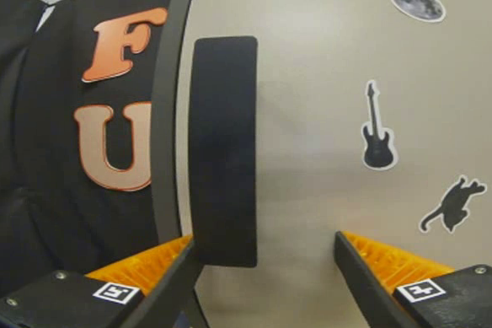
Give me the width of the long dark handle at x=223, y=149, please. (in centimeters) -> 3.1 centimetres.
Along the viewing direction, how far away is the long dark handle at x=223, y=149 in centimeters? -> 11.9 centimetres.
